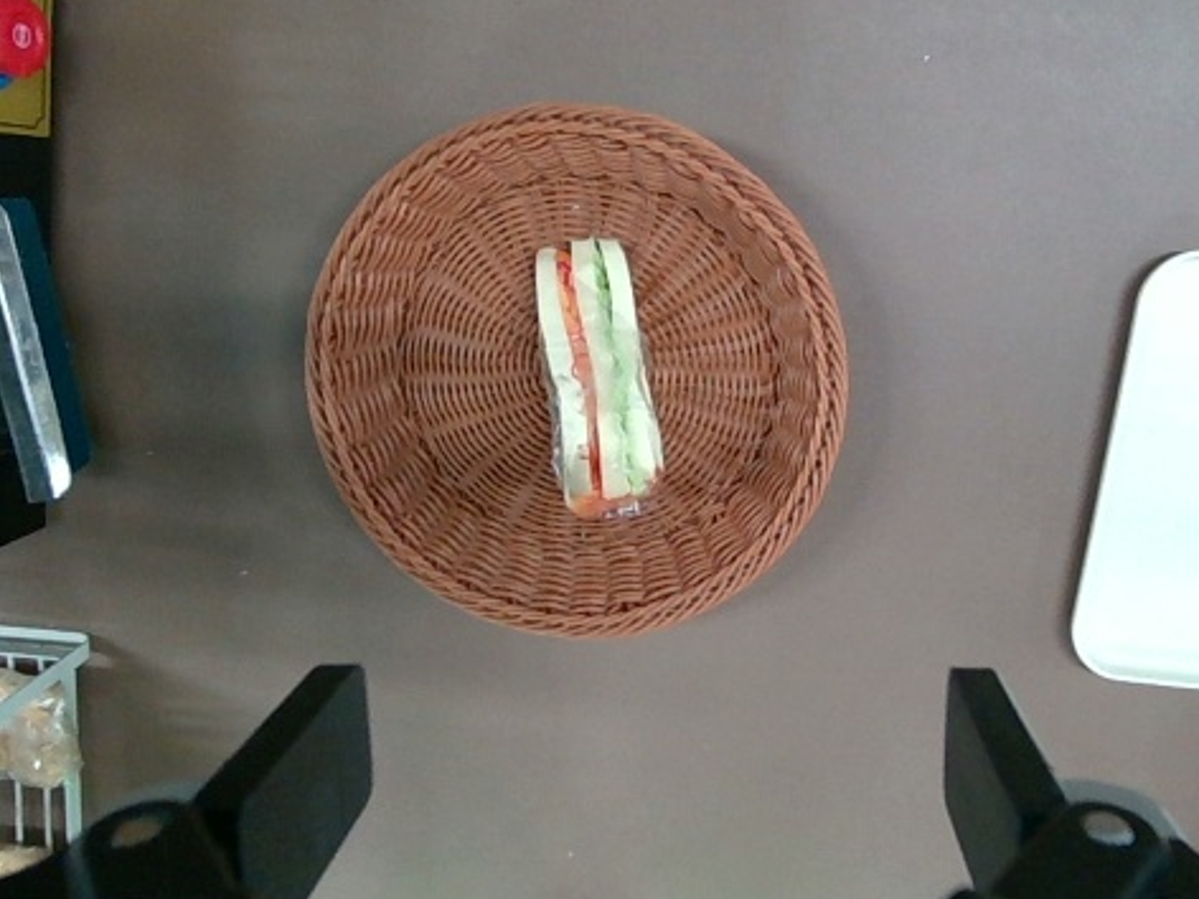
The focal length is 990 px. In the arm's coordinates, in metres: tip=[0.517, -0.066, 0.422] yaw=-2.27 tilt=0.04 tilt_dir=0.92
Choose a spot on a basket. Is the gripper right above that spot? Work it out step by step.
Basket: pixel (430, 405)
Going straight down, the gripper lands at: (739, 339)
Error right in the image ≈ -0.181 m
Error up in the image ≈ -0.038 m
Image right, in the arm's axes = (cos(yaw), sin(yaw)) = (cos(-2.27), sin(-2.27)) = (-0.644, -0.765)
Image up, in the arm's axes = (-sin(yaw), cos(yaw)) = (0.765, -0.644)
Move = error right × image right + error up × image up = -0.181 × (-0.644, -0.765) + (-0.038) × (0.765, -0.644) = (0.087, 0.163) m
Target = tip + move = (0.517, -0.066) + (0.087, 0.163) = (0.604, 0.097) m
Distance to move = √(0.087² + 0.163²) = 0.185 m
Lined up (within 0.02 m)? 0.185 ≥ 0.02, so no
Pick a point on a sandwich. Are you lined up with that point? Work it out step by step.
Sandwich: pixel (610, 448)
Going straight down, the gripper lands at: (739, 339)
Error right in the image ≈ -0.059 m
Error up in the image ≈ -0.038 m
Image right, in the arm's axes = (cos(yaw), sin(yaw)) = (cos(-2.27), sin(-2.27)) = (-0.644, -0.765)
Image up, in the arm's axes = (-sin(yaw), cos(yaw)) = (0.765, -0.644)
Move = error right × image right + error up × image up = -0.059 × (-0.644, -0.765) + (-0.038) × (0.765, -0.644) = (0.009, 0.070) m
Target = tip + move = (0.517, -0.066) + (0.009, 0.070) = (0.526, 0.004) m
Distance to move = √(0.009² + 0.070²) = 0.071 m
Lined up (within 0.02 m)? 0.071 ≥ 0.02, so no
